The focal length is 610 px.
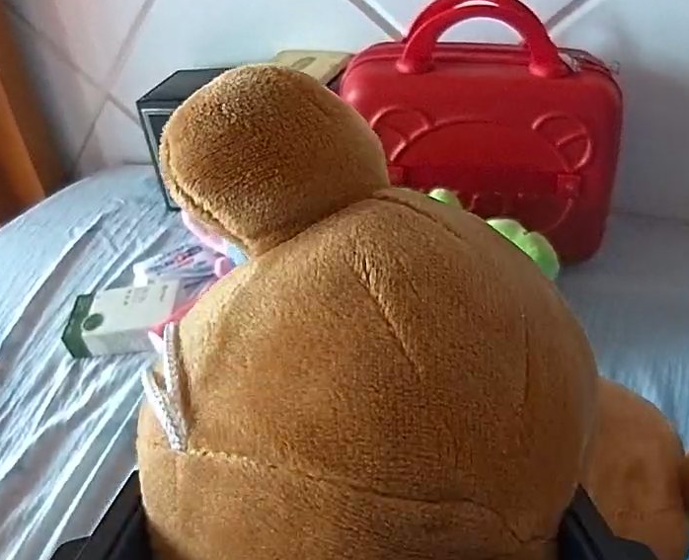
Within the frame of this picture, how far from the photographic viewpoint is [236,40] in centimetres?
81.7

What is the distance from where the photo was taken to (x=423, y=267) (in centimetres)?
9.2

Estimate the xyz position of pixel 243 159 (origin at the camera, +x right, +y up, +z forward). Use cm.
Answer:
(-1.6, 2.0, 9.7)

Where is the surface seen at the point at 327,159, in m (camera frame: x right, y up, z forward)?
(-0.003, 0.020, 0.101)

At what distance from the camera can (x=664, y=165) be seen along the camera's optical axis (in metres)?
0.703

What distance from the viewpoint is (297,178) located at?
0.325 feet

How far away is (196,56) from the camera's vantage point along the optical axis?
851 millimetres

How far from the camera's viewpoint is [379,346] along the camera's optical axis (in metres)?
0.086

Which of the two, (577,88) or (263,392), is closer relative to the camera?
(263,392)

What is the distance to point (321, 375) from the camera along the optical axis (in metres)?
0.087

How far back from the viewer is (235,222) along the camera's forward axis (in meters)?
0.102

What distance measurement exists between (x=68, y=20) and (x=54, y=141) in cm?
26.8

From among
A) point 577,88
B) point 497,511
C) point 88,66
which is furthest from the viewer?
point 88,66

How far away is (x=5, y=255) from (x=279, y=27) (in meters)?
0.534

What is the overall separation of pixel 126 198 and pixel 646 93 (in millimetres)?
756

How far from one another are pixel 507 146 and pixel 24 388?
60.3 centimetres

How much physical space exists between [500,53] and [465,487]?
23.19 inches

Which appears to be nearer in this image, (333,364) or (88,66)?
(333,364)

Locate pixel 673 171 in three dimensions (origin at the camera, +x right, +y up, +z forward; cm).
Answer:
(42.6, 14.6, 70.3)

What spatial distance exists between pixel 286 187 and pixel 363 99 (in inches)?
20.64

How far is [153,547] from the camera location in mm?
94

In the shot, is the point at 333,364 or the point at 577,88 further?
the point at 577,88

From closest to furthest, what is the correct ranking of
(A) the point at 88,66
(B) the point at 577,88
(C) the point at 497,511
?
(C) the point at 497,511 → (B) the point at 577,88 → (A) the point at 88,66
